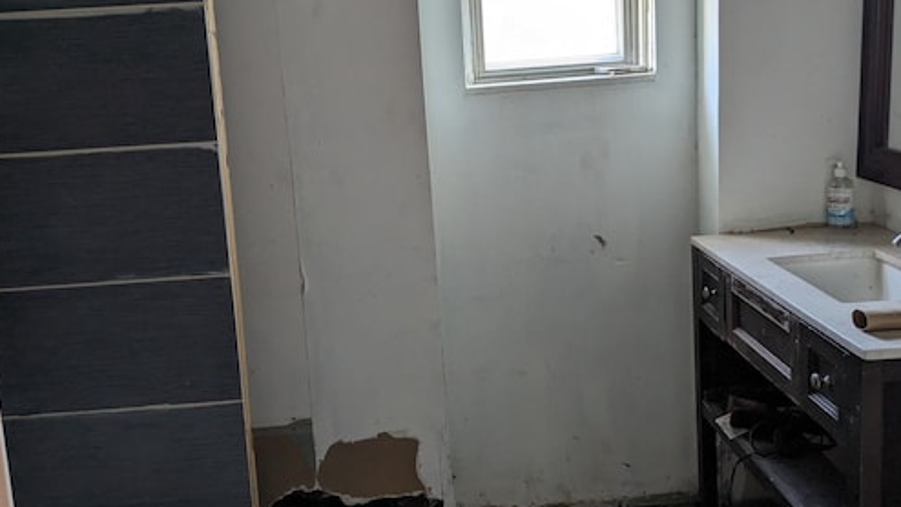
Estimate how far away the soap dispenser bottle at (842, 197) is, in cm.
227.1
